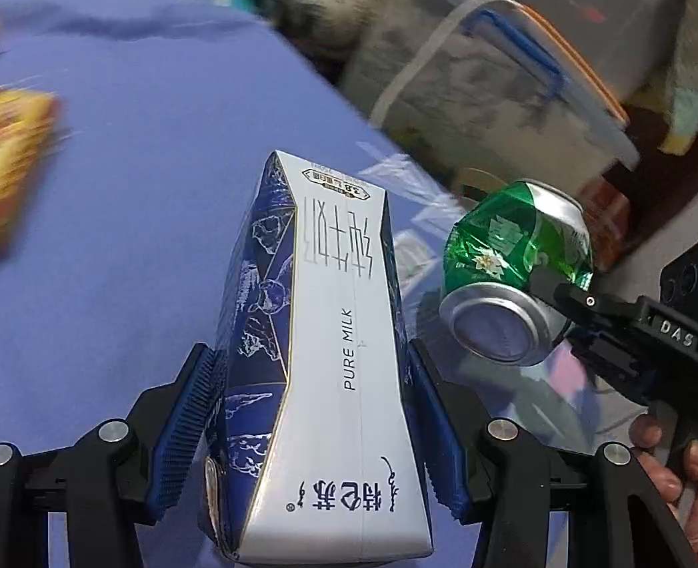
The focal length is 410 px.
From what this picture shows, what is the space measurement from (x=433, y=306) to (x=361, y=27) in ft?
1.667

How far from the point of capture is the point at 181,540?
5.05 inches

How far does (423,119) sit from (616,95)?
327mm

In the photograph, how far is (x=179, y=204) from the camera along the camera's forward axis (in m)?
0.226

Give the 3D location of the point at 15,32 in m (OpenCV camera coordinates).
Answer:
(-0.307, -0.231, 0.230)

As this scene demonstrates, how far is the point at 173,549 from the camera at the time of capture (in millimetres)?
125

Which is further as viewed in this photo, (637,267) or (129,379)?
(637,267)

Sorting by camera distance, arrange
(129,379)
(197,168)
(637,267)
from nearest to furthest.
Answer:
(129,379) < (197,168) < (637,267)

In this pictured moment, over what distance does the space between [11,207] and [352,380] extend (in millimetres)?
187

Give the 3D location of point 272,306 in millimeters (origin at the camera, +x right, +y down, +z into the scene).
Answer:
(-19, 6, 99)

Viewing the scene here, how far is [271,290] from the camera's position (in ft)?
0.335

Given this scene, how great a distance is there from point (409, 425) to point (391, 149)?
1.201 feet

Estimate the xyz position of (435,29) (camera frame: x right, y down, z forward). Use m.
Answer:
(0.131, -0.357, 0.491)

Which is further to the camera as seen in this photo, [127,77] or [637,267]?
[637,267]

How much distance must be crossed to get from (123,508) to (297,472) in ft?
0.111

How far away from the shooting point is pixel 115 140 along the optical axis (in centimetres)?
22.8

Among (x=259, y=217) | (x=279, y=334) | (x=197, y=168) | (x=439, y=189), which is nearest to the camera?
(x=279, y=334)

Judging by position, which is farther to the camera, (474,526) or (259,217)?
(474,526)

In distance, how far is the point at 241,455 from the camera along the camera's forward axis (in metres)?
0.075

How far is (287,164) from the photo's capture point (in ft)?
0.448

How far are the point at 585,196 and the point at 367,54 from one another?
95.0 cm

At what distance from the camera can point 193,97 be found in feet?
0.976

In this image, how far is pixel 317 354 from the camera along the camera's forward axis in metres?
0.092
